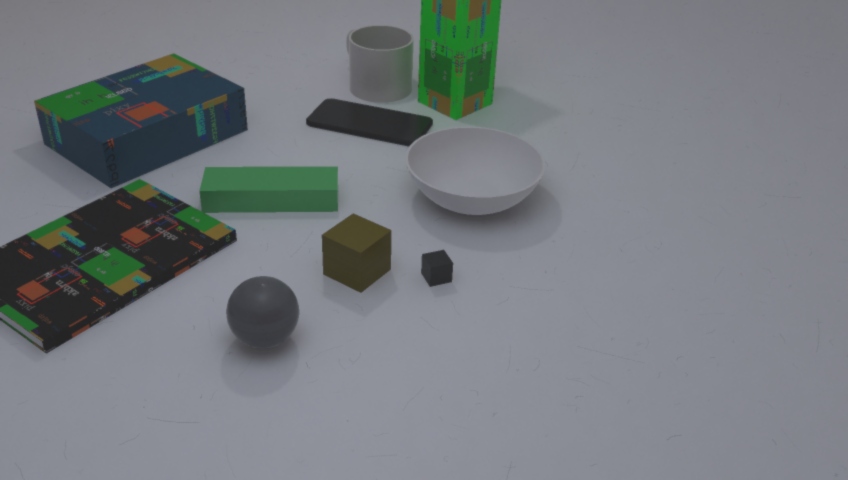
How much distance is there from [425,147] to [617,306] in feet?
1.033

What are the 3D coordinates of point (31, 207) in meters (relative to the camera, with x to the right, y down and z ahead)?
(-0.443, -0.037, 1.031)

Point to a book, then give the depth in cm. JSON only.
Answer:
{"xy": [101, 261], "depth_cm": 92.9}

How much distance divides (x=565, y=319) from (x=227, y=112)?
0.522 meters

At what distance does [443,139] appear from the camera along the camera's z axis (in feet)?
3.643

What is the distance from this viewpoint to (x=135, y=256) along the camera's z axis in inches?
36.92

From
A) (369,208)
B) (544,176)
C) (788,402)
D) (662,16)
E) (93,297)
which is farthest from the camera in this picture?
(662,16)

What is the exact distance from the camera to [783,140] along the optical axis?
1224 millimetres

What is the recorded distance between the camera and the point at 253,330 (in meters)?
0.814

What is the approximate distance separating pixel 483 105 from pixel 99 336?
0.627 metres

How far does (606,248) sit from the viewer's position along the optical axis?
1.004 m

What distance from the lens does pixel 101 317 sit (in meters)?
0.874

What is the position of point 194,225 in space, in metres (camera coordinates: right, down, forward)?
(-0.248, -0.016, 0.987)

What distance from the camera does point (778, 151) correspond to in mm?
1198

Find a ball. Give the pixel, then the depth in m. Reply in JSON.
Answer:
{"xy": [262, 312], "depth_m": 0.811}

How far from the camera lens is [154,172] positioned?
110.1 cm

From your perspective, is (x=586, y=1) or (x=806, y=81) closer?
(x=806, y=81)

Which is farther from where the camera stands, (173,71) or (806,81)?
(806,81)

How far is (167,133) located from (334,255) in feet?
1.029
